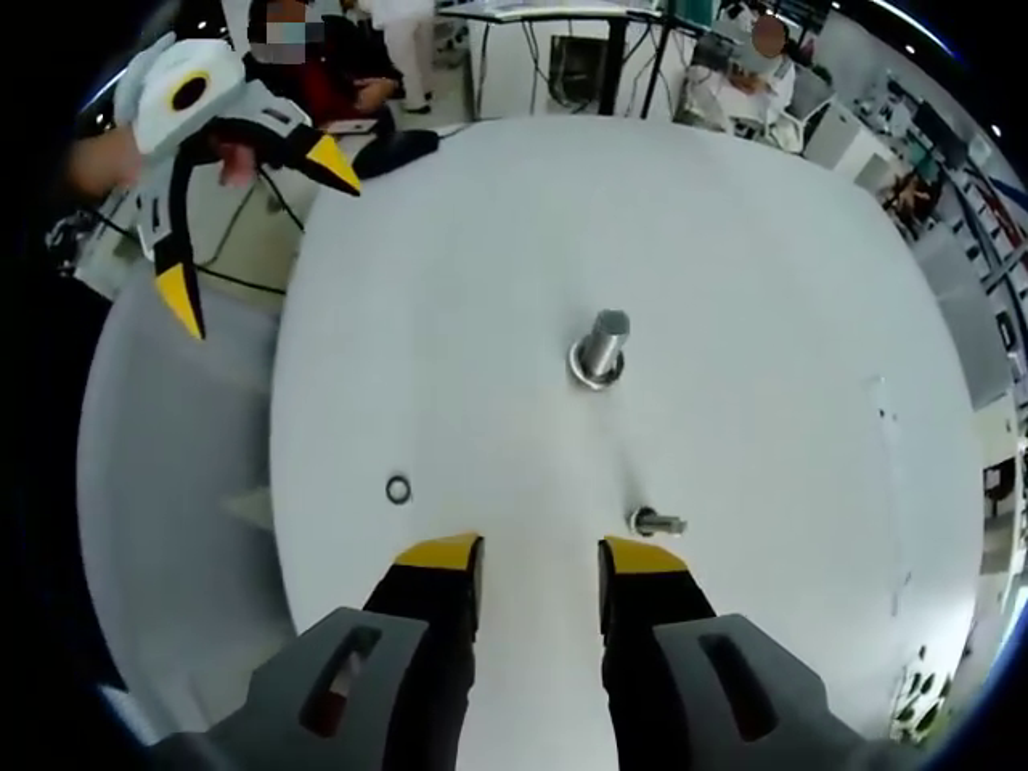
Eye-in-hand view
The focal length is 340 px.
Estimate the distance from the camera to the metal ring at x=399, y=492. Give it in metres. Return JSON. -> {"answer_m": 0.203}
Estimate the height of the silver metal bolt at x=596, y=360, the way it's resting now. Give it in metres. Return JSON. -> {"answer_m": 0.066}
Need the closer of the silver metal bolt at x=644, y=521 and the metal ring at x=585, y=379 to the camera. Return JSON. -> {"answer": "silver metal bolt"}
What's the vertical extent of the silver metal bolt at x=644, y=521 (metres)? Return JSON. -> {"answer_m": 0.058}
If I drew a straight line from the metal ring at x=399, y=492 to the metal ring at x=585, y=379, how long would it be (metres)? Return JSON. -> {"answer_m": 0.139}
